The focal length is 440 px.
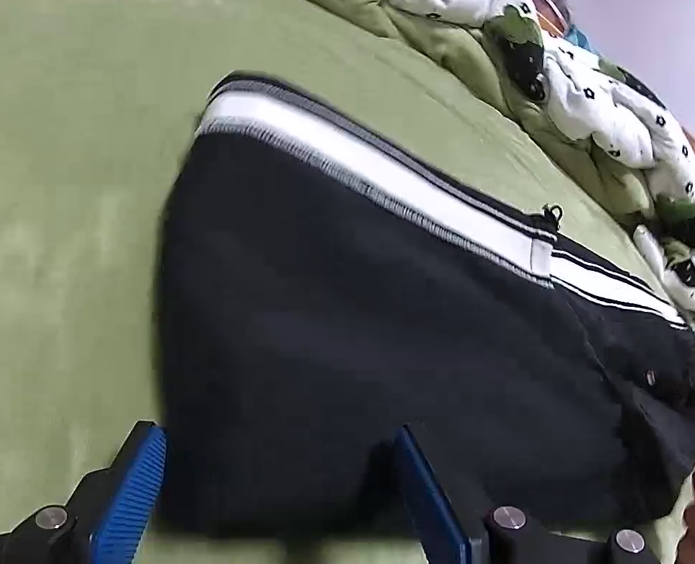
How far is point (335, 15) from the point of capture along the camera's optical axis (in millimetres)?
676

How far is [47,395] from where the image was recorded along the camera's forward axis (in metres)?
0.110

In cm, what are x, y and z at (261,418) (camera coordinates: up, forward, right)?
(-4.2, 13.0, -2.6)

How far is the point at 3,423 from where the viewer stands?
9.6 centimetres

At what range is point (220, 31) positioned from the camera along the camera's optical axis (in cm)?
38.1

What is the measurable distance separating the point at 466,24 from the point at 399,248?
740 mm

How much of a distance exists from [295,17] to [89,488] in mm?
627

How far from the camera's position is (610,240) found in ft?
2.310

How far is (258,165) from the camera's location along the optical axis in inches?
8.21

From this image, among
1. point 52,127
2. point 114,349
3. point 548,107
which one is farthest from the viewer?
point 548,107

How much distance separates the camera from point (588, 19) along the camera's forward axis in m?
1.916

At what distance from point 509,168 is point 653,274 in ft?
1.853

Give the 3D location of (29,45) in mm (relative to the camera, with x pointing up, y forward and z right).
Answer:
(179, 225, -218)

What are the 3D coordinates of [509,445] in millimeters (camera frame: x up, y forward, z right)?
(-71, 181, 75)

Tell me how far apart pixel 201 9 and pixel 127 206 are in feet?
1.188

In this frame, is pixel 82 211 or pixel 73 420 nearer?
pixel 73 420

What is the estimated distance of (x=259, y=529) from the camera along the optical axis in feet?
0.387

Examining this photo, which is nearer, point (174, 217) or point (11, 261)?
point (11, 261)

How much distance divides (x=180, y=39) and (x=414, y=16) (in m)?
0.552

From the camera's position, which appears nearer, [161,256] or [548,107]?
[161,256]

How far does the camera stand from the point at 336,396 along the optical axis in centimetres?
14.8

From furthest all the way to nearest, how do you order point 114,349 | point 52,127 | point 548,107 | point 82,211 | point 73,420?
point 548,107
point 52,127
point 82,211
point 114,349
point 73,420

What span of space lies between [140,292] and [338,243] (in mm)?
90
